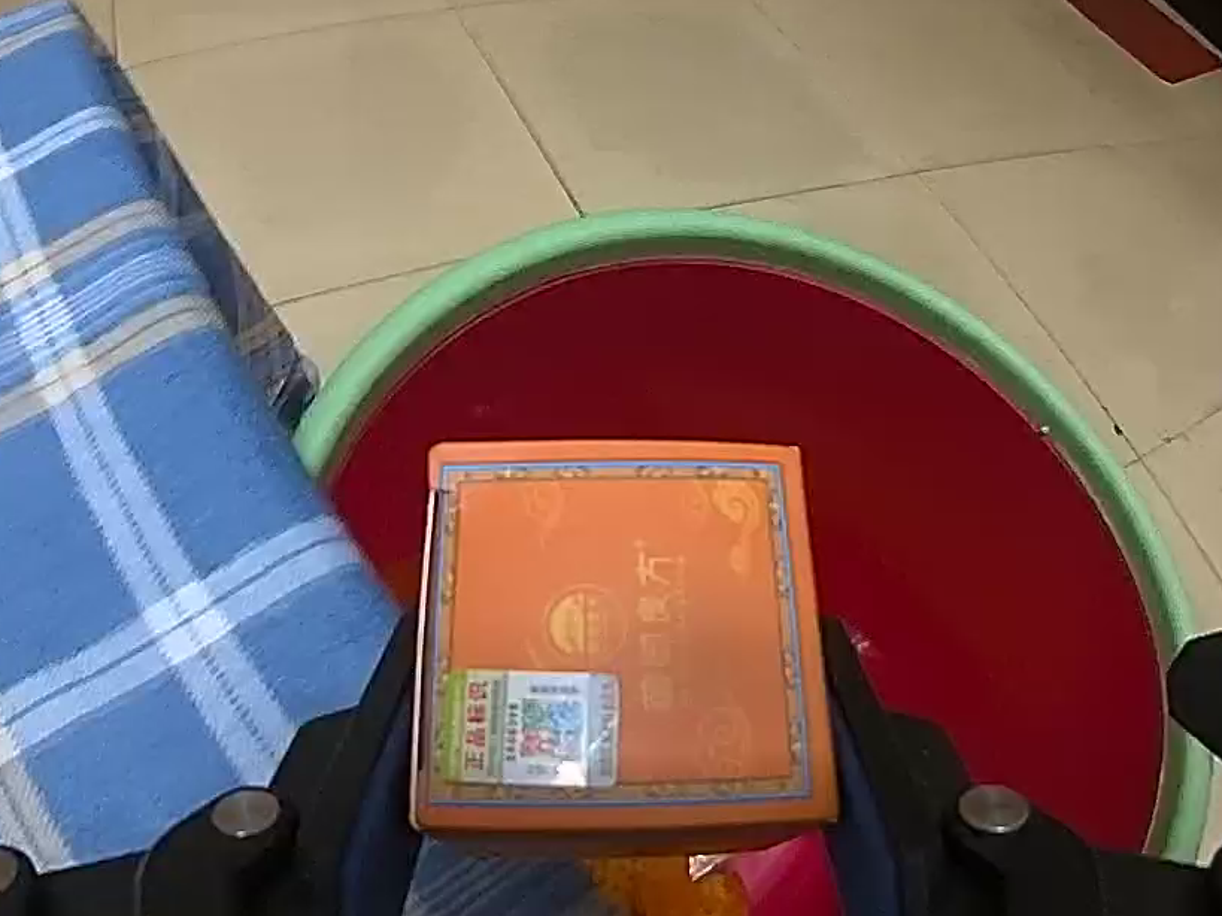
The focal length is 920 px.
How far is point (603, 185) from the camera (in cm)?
106.7
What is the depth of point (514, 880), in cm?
13.5
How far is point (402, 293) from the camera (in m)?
0.914
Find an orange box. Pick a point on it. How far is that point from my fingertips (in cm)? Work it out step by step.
Where the fingertips would meet: pixel (633, 641), depth ≈ 13.1 cm
Orange box: pixel (625, 684), depth ≈ 9.6 cm
Forward = object depth - fingertip depth = 9.6 - 13.1 = -3.5 cm
Right of the fingertips ≈ -0.1 cm
Down from the fingertips ≈ -0.4 cm
Straight-line distance = √(forward² + right² + down²) = √((-3.5)² + (-0.1)² + (-0.4)²) = 3.5 cm
